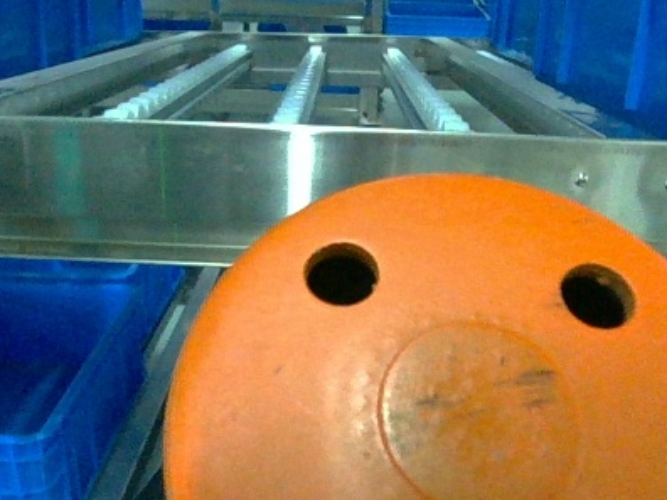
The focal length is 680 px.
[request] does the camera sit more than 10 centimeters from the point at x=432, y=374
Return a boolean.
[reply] false
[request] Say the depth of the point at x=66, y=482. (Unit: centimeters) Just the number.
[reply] 79
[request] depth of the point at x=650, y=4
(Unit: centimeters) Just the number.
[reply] 53
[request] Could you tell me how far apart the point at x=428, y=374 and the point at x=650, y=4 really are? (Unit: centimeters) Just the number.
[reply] 56
